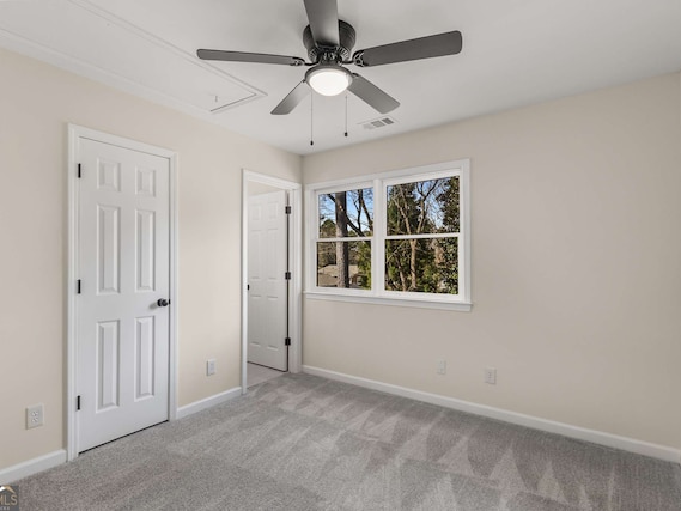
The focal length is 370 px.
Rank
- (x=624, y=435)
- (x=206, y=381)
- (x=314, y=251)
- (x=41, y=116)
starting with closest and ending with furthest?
(x=41, y=116), (x=624, y=435), (x=206, y=381), (x=314, y=251)

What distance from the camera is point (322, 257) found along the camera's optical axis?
14.4 feet

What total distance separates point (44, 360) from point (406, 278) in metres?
3.00

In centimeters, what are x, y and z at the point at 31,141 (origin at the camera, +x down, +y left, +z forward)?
(-71, 193, 222)

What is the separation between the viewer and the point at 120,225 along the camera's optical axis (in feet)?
8.81

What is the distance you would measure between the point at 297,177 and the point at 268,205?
1.68 feet

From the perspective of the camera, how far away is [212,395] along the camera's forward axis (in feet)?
11.0

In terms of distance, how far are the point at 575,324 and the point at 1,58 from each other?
4188mm

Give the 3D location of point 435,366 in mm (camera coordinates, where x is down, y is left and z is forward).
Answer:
(1041, -878, 3479)

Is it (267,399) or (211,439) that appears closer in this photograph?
(211,439)

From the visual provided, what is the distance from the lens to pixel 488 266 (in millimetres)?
3216

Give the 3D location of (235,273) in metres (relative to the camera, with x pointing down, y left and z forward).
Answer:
(0.18, 1.05, 3.62)

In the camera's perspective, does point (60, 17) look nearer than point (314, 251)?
Yes

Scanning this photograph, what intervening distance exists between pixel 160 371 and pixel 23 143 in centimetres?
188

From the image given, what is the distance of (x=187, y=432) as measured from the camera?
2821mm

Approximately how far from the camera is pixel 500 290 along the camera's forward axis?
3.16 metres

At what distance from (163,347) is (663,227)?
3.77m

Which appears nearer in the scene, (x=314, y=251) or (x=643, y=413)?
(x=643, y=413)

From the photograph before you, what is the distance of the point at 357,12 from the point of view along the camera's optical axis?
6.12 ft

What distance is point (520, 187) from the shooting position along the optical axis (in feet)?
10.1

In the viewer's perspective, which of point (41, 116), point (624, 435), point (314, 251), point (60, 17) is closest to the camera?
point (60, 17)

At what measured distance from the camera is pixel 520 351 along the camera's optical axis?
3.07 m

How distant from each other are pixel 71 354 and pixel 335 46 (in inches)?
98.7
